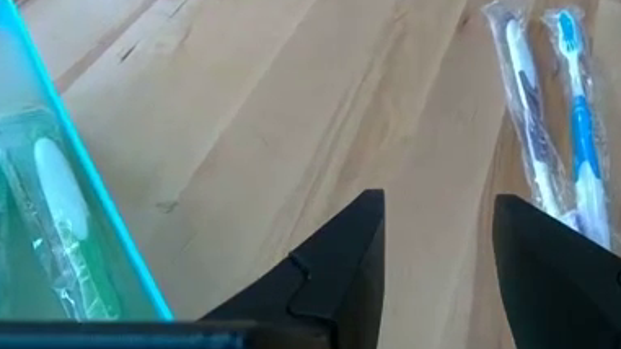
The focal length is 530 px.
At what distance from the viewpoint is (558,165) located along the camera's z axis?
0.26 m

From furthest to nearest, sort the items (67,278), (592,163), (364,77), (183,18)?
1. (183,18)
2. (364,77)
3. (592,163)
4. (67,278)

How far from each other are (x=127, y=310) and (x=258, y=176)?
8.0 centimetres

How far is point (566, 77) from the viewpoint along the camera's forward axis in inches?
11.75

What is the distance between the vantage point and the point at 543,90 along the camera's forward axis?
293mm

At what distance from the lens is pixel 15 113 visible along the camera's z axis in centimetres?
27.9

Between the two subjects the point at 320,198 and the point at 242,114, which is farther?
the point at 242,114

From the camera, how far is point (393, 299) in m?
0.23

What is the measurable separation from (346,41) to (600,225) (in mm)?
177

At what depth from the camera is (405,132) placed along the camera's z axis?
10.97 inches

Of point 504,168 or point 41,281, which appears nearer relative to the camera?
point 41,281

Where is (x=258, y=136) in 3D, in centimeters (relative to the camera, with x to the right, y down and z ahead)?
(-2.6, -2.0, 27.9)

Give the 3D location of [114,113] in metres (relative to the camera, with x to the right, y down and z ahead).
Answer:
(-0.099, -0.032, 0.288)

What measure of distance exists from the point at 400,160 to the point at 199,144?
0.333 feet

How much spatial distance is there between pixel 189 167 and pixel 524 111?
0.591ft

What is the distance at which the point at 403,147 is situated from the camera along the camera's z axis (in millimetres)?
273

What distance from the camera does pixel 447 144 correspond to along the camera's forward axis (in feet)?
0.90

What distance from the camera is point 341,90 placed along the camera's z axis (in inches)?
11.62

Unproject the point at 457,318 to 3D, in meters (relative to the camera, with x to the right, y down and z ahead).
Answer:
(0.063, 0.061, 0.223)

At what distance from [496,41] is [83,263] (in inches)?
9.97

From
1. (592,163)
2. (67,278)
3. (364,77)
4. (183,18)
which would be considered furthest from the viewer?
(183,18)

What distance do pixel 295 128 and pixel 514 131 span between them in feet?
0.39

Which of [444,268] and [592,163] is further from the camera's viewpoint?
[592,163]
